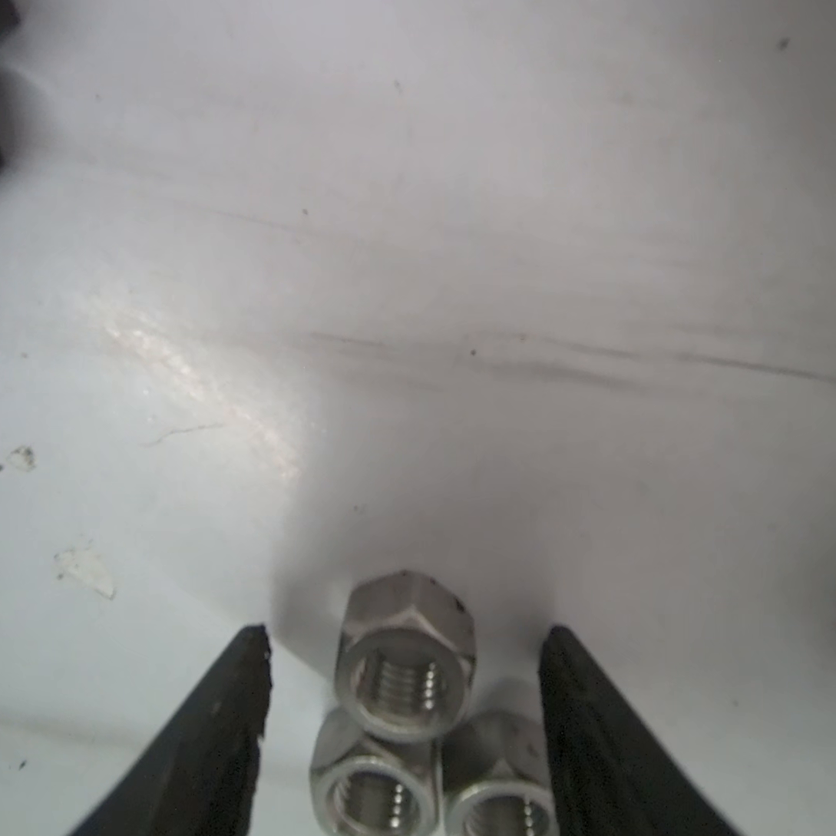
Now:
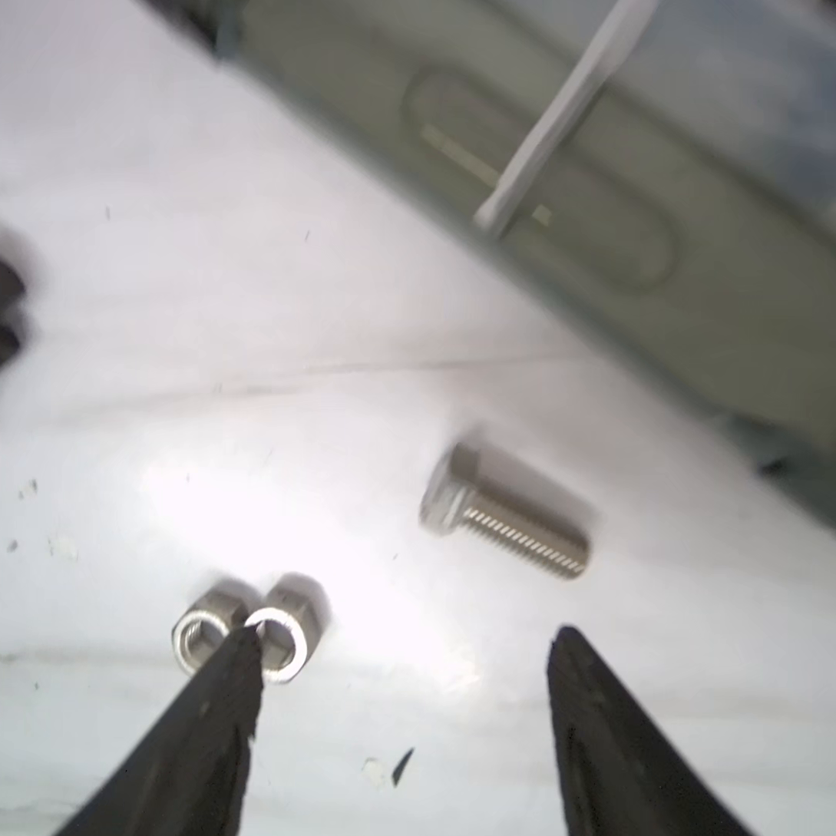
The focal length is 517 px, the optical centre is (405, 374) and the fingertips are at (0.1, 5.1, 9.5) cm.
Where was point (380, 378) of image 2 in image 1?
out of view
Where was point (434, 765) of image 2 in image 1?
out of view
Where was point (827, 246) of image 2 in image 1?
out of view
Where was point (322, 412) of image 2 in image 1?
[690, 445]
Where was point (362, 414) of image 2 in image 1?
[770, 464]
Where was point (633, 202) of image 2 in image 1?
out of view
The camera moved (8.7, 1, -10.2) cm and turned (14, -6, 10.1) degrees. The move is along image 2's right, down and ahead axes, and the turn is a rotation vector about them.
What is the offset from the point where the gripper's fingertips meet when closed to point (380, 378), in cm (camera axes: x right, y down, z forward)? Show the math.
In image 1: out of view, so can't triangulate
Estimated depth ≈ 17.6 cm
Right of the camera = (x - centre x) · depth / focal length = (380 - 405) · 17.6 / 517 = -0.9 cm
Down from the camera = (y - centre y) · depth / focal length = (378 - 374) · 17.6 / 517 = 0.1 cm
Offset = (right, down, depth) - fingertips = (-0.9, 0.1, 17.6) - (0.1, 5.1, 9.5) = (-1.0, -5.0, 8.1) cm
Between the fingers? no
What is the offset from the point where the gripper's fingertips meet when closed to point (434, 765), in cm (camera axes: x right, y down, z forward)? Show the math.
In image 1: out of view, so can't triangulate
Estimated depth ≈ 17.8 cm
Right of the camera ≈ 1.0 cm
Down from the camera ≈ 12.6 cm
Offset = (right, down, depth) - fingertips = (1.0, 12.6, 17.8) - (0.1, 5.1, 9.5) = (0.9, 7.5, 8.3) cm
Between the fingers? no
